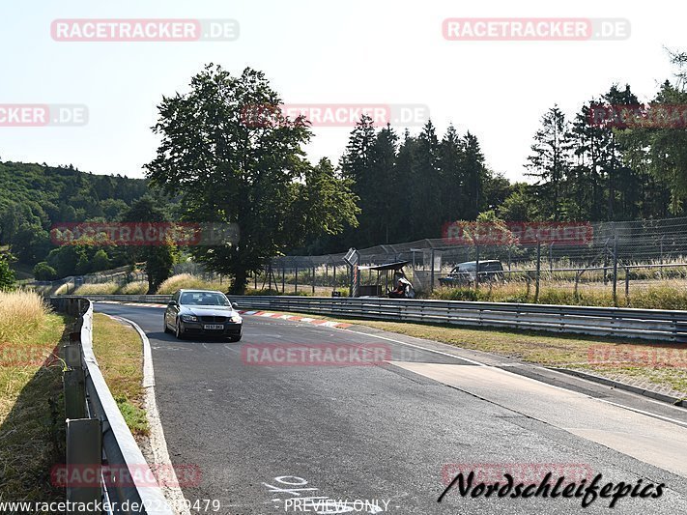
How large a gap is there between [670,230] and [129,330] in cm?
1772

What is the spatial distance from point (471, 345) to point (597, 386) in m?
5.96

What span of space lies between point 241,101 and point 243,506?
43.9m

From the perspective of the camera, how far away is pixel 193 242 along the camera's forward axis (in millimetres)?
45437

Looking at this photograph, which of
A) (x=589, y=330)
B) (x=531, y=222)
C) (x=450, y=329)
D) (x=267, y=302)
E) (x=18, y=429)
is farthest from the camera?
(x=531, y=222)

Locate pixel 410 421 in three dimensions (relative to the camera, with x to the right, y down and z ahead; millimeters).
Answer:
(792, 1955, 7984)

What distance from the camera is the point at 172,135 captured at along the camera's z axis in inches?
1797

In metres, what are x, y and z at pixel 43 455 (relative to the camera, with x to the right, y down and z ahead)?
(-2.72, 1.80, 6.07)

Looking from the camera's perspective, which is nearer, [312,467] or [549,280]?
[312,467]

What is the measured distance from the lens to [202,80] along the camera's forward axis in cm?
4607

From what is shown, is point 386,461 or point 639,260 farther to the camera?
point 639,260

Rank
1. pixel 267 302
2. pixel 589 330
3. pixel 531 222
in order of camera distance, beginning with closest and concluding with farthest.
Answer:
pixel 589 330, pixel 267 302, pixel 531 222

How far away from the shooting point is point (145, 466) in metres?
3.02

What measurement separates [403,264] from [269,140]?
711 inches

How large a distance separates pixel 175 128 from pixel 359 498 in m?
43.4

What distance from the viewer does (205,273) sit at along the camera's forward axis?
5770cm

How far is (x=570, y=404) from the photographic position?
32.1 feet

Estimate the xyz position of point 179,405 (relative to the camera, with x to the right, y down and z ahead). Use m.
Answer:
(-2.12, 1.91, 8.64)

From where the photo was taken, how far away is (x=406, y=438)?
7.13 metres

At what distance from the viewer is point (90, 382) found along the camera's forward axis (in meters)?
5.18

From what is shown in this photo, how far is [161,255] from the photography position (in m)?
66.9

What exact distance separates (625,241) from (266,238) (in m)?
27.0

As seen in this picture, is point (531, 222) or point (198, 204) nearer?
point (198, 204)
